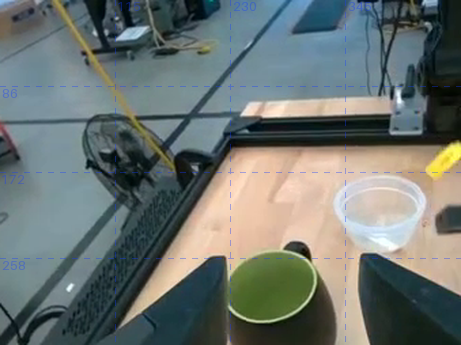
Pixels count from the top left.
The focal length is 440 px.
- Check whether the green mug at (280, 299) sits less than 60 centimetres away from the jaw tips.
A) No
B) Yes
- B
